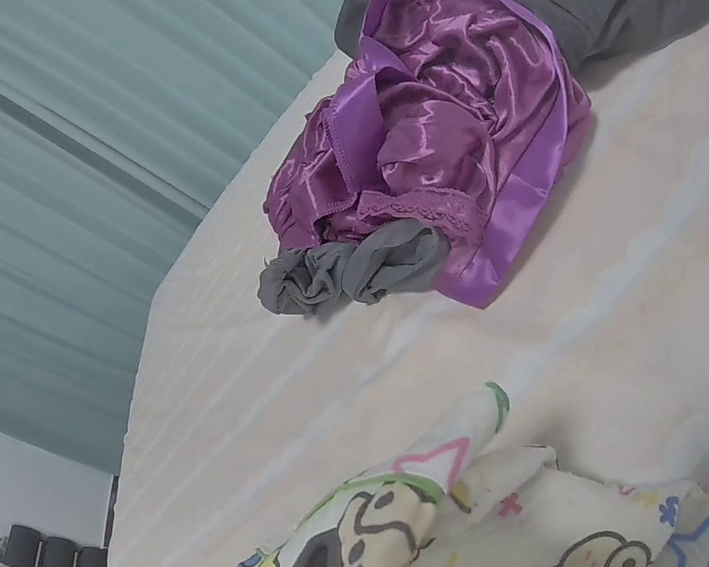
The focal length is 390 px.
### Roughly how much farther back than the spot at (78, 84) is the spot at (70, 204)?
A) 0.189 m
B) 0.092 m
A)

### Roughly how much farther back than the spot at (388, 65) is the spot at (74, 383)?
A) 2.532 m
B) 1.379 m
B)

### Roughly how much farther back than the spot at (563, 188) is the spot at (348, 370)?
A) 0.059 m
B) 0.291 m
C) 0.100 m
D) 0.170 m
A)

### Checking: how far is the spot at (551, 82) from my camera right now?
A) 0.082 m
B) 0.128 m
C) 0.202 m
C)

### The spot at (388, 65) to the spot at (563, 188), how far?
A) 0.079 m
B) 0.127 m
B)

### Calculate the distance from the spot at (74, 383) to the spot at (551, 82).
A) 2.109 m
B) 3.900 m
A)

